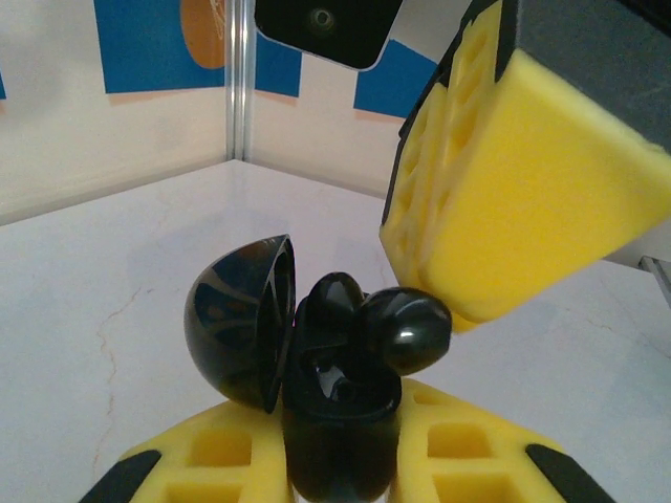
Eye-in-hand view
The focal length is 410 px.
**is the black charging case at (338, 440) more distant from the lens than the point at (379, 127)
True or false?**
False.

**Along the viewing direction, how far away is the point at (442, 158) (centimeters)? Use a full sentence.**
Looking through the camera, the point at (442, 158) is about 7.5 centimeters away.

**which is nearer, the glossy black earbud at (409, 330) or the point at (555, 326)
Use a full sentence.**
Between the glossy black earbud at (409, 330) and the point at (555, 326), the lens is nearest to the glossy black earbud at (409, 330).

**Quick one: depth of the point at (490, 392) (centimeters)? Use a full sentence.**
Along the camera's viewing axis, the point at (490, 392) is 31.9 centimeters out.

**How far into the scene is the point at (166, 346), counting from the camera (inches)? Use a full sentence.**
The point at (166, 346) sits 12.7 inches from the camera.

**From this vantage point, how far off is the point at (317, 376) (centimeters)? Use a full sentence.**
The range from the camera to the point at (317, 376) is 6.8 centimeters.

